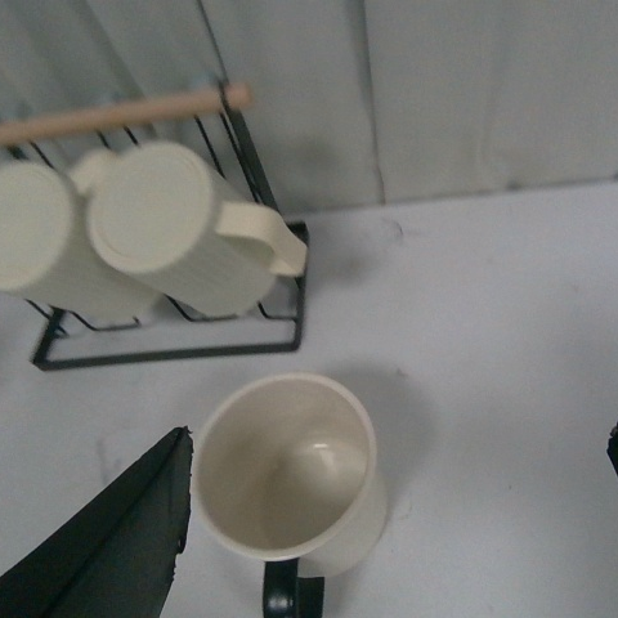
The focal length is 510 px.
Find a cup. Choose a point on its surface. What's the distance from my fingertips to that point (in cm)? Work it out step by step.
Where the fingertips would meet: pixel (378, 430), depth ≈ 10.0 cm
Cup: pixel (287, 473), depth ≈ 33.3 cm
Ahead = object depth − fingertip depth = 33.3 − 10.0 = 23.3 cm
Right of the fingertips ≈ -4.1 cm
Down from the fingertips ≈ 8.0 cm
Straight-line distance = √(ahead² + right² + down²) = √(23.3² + (-4.1)² + 8.0²) = 25.0 cm
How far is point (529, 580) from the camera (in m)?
0.273
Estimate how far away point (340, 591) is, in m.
0.286
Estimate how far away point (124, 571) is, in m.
0.074
